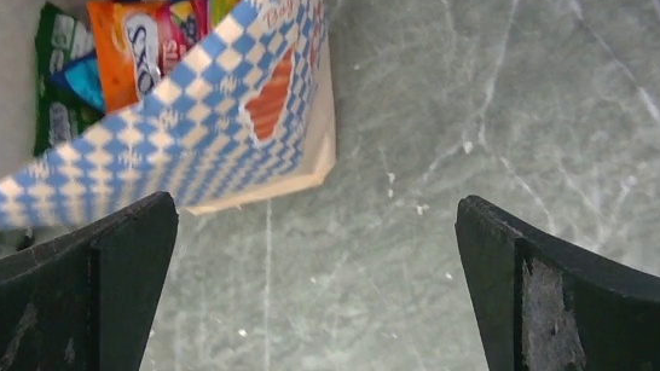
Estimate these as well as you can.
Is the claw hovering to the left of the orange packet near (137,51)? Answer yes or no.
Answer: No
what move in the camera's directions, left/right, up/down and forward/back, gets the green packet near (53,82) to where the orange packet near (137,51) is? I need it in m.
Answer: 0.080 m right; 0.022 m up; 0.021 m back
